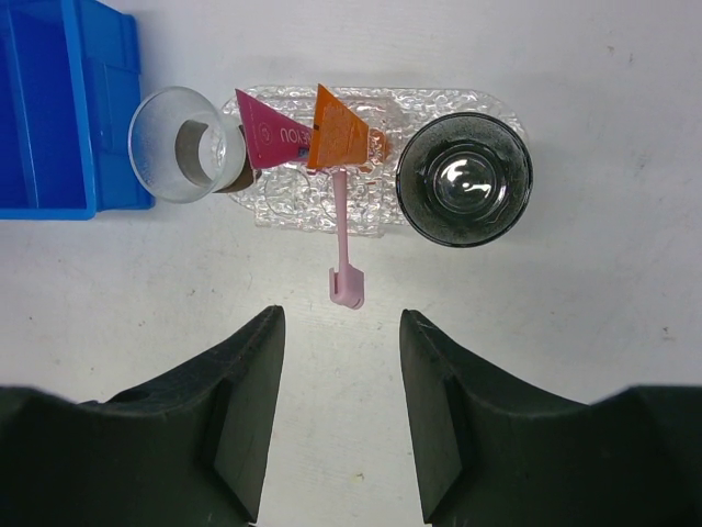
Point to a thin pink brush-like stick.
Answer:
[342,235]

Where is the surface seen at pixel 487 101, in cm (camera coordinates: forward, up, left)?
(35.5, 13.2, -11.5)

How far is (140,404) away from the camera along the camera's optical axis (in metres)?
0.064

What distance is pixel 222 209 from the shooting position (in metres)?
0.436

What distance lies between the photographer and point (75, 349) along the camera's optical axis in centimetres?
52.0

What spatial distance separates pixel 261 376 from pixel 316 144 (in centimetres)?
16.5

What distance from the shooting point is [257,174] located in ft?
1.318

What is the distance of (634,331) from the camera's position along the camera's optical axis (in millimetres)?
359

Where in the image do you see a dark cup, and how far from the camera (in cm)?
(463, 179), 31.8 cm

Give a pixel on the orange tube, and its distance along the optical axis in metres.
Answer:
(338, 134), 0.261 metres

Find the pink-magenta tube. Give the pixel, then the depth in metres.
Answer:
(272, 136), 0.274 metres

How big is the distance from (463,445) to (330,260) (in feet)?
1.151

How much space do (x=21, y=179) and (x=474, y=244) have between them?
0.504 metres

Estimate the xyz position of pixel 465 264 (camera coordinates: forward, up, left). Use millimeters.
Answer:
(385, -2, -104)

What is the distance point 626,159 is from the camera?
33.8 centimetres

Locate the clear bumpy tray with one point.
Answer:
[297, 202]

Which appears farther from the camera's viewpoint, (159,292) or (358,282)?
(159,292)

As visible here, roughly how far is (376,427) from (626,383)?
23.1 centimetres

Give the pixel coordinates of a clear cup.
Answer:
(181, 146)

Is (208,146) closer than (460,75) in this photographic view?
No

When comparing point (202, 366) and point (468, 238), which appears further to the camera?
point (468, 238)

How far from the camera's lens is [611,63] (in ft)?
1.079

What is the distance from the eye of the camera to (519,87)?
13.71 inches
